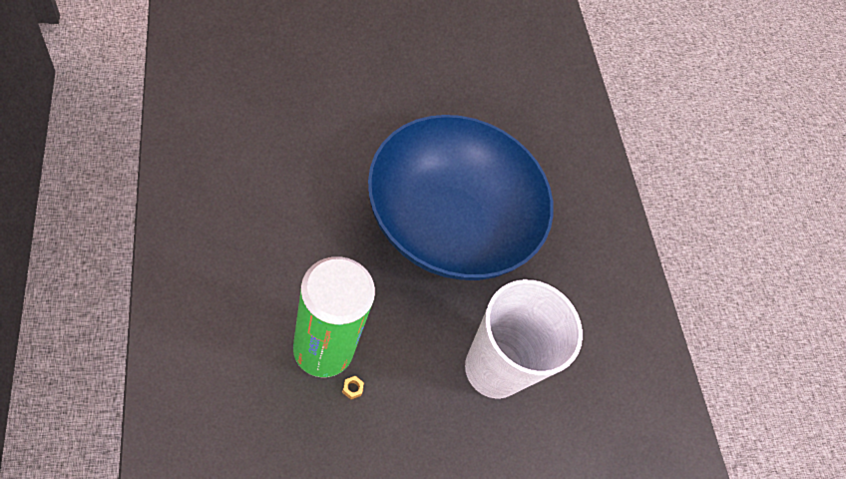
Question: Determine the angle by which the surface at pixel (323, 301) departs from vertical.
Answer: about 90 degrees

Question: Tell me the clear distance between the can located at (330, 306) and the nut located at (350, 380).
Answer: about 0.8 cm

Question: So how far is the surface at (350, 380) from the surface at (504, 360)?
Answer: about 14.4 cm

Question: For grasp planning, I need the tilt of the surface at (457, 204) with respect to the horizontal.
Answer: about 0 degrees

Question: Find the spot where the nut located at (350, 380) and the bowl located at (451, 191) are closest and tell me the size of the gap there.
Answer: about 11.1 cm

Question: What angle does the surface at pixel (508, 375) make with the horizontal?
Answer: about 84 degrees

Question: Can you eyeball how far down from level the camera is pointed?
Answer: about 59 degrees

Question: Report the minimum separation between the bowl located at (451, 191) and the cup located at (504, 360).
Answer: about 3.5 cm

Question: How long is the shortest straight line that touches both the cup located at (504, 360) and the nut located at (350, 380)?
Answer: about 9.4 cm

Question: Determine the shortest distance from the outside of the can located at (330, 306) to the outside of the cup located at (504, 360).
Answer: about 9.1 cm

